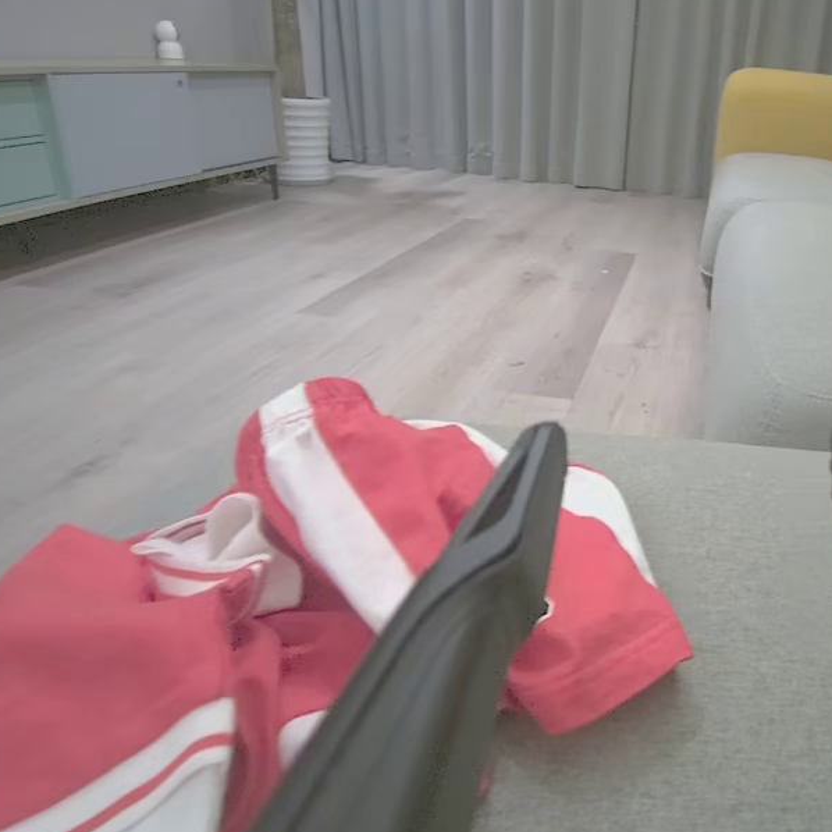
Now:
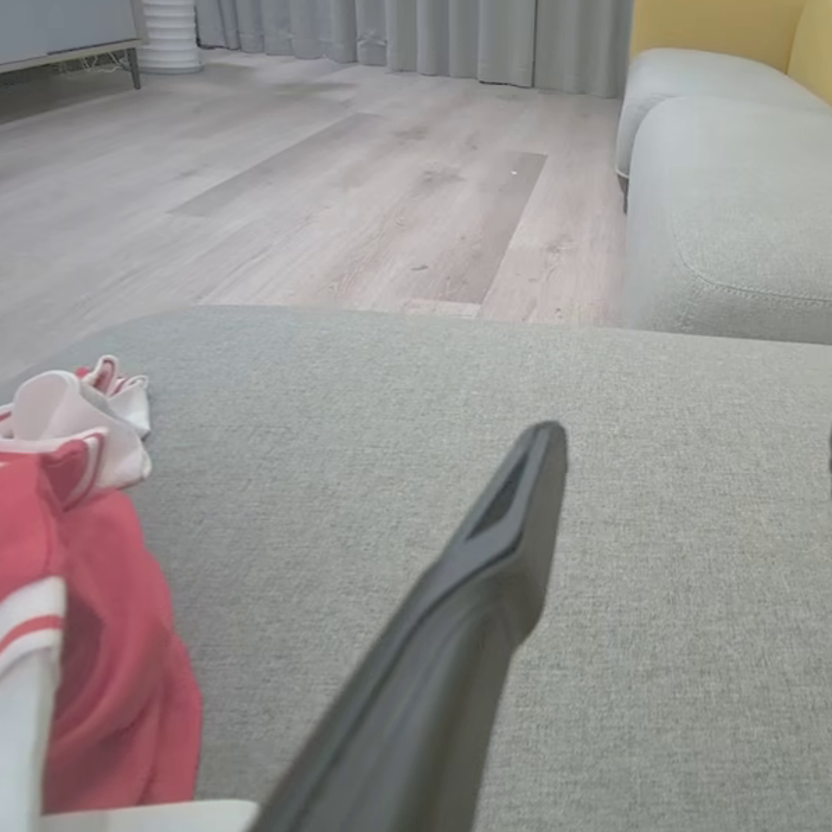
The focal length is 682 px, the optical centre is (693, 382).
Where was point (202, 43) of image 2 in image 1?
[333, 158]
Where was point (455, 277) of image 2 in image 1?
[549, 373]
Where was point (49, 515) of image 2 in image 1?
[224, 641]
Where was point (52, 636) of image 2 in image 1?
[223, 752]
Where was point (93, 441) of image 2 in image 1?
[258, 568]
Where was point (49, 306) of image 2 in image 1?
[190, 398]
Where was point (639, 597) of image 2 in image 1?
[723, 727]
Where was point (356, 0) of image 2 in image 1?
[468, 117]
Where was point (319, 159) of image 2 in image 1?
[430, 262]
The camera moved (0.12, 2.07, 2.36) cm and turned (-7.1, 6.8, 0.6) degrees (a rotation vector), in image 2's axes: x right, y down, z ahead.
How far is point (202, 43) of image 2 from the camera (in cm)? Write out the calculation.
Same point in image 1: (333, 158)
Lens distortion: too large to triangulate
Depth ≈ 328.2 cm
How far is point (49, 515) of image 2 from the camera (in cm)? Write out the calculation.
Same point in image 1: (224, 641)
Lens distortion: too large to triangulate
Depth ≈ 15.6 cm
